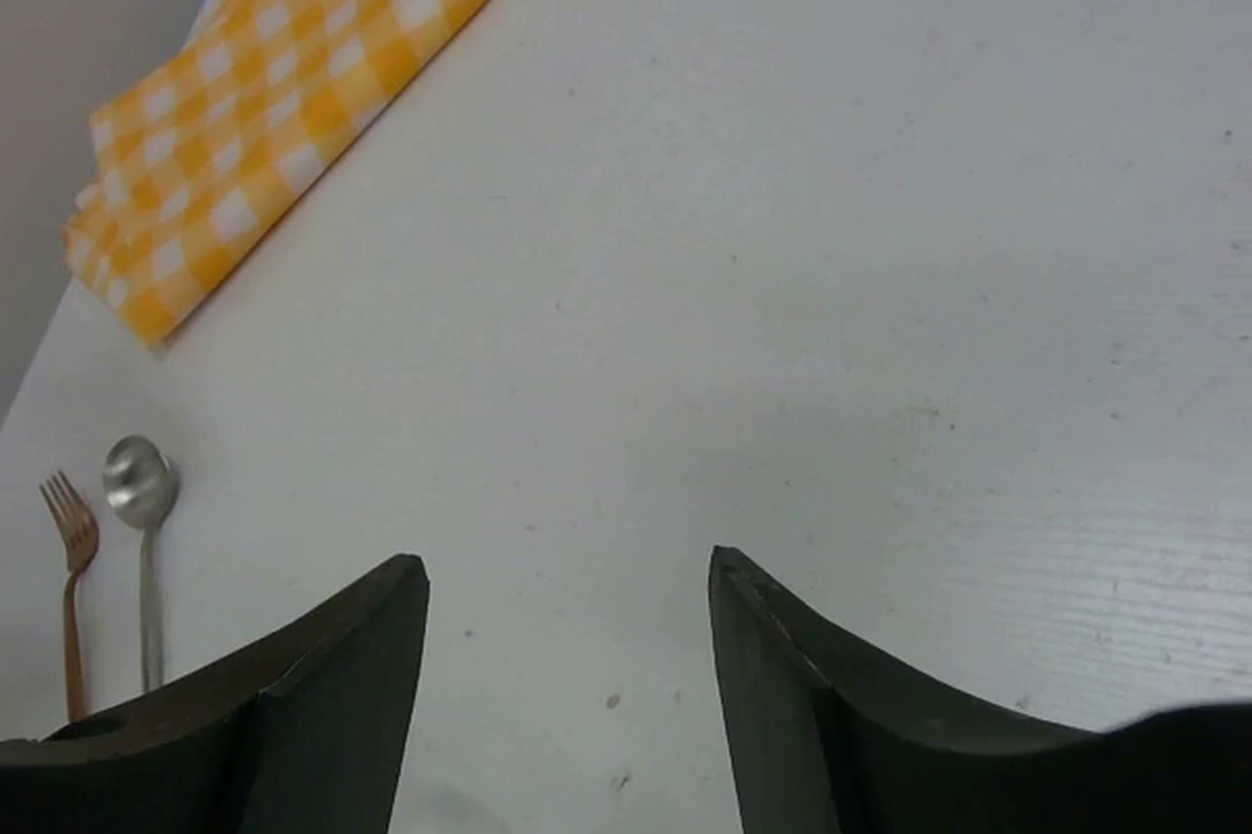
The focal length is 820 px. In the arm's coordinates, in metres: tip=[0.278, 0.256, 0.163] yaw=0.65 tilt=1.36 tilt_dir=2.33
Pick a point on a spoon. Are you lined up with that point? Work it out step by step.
Spoon: pixel (139, 473)
Going straight down, the gripper lands at: (784, 692)
Gap right in the picture ≈ -0.328 m
Gap up in the picture ≈ 0.143 m
Picture right, in the arm's axes = (cos(yaw), sin(yaw)) = (cos(0.65), sin(0.65)) = (0.796, 0.605)
Picture up, in the arm's axes = (-sin(yaw), cos(yaw)) = (-0.605, 0.796)
Move = gap right * picture right + gap up * picture up = -0.328 * (0.796, 0.605) + 0.143 * (-0.605, 0.796) = (-0.348, -0.085) m
New position = tip + move = (0.278, 0.256) + (-0.348, -0.085) = (-0.070, 0.171) m
Length of the move = sqrt((-0.348)^2 + (-0.085)^2) = 0.358 m
Lined up (within 0.02 m)? 0.358 >= 0.02, so no
